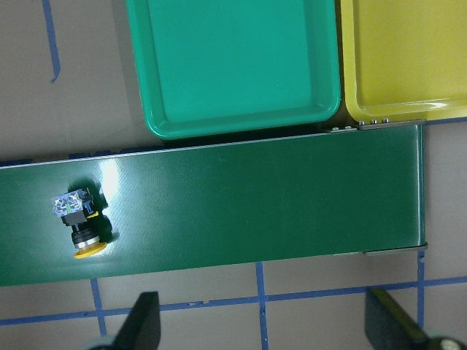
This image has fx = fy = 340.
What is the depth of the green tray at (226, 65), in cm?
42.5
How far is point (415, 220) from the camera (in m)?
0.41
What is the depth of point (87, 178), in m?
0.41
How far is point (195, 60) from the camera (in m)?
0.45
